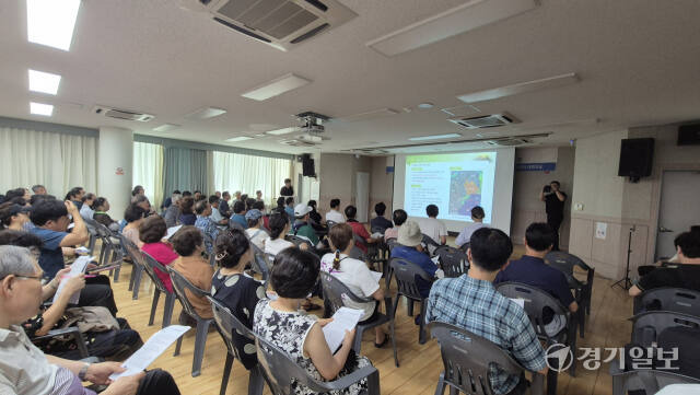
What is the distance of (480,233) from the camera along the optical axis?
4.99 feet

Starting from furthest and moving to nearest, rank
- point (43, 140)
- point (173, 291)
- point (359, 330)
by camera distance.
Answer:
point (43, 140) > point (173, 291) > point (359, 330)

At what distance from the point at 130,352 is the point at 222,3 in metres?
2.47

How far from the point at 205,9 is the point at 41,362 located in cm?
200

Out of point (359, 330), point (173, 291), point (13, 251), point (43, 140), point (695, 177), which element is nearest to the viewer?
point (13, 251)

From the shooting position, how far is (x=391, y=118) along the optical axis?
5.04 metres

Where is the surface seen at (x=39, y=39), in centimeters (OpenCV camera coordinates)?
(-272, -138, 255)

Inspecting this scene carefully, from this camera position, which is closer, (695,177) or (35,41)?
(35,41)

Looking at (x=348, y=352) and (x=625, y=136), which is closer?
(x=348, y=352)

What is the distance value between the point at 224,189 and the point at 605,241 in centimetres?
1028

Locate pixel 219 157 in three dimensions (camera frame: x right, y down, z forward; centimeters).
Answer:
(-443, -137, 986)

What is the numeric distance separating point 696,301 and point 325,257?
2510mm

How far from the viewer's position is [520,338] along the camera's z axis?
1.29 m

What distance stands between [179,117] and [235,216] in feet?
8.25

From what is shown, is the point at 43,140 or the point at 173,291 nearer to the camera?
the point at 173,291

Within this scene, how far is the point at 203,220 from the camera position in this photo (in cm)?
436

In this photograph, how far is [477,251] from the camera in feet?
4.83

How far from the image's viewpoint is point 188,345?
8.53 ft

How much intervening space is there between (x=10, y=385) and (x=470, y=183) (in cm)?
848

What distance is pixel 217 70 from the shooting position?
3.07 m

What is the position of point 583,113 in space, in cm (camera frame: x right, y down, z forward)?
(338, -122, 421)

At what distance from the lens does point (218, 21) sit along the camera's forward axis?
2066 mm

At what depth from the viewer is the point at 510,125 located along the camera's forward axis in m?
5.15
